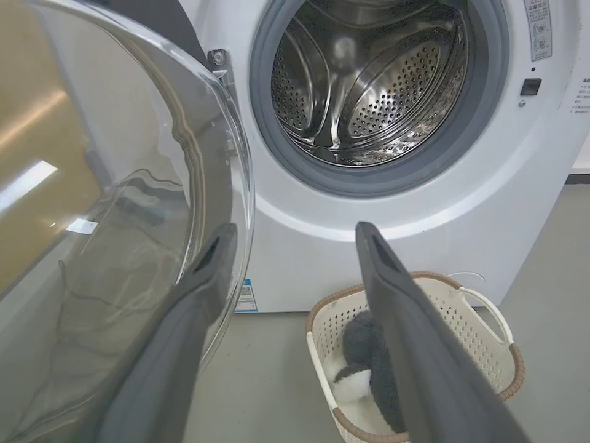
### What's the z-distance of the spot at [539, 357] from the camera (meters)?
About 0.568 meters.

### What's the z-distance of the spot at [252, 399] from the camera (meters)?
About 0.565 meters.

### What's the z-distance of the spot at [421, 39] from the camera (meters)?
About 0.653 meters.

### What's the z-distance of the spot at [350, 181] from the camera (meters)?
About 0.489 meters.

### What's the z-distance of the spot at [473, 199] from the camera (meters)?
About 0.478 meters.

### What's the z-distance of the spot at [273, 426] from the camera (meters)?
About 0.525 meters.

